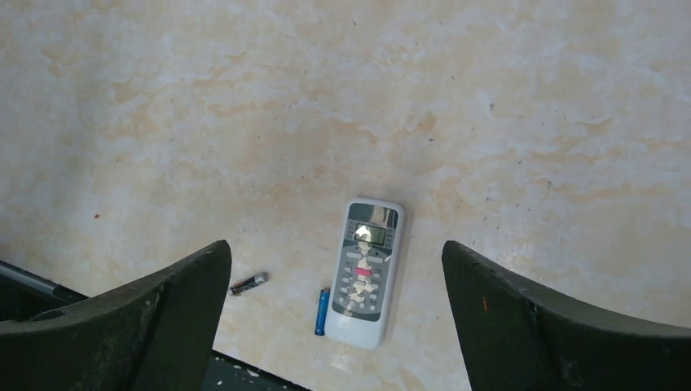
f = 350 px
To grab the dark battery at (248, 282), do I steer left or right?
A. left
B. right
A
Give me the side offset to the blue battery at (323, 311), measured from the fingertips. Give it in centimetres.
1.7 cm to the left
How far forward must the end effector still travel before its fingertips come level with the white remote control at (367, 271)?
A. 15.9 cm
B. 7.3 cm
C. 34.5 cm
B
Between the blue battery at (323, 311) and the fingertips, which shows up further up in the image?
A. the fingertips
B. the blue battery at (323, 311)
A
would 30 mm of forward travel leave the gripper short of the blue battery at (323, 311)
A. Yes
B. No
A
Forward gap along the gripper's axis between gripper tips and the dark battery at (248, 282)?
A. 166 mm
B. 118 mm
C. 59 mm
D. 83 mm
D
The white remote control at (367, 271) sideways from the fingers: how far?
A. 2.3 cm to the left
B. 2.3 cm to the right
B
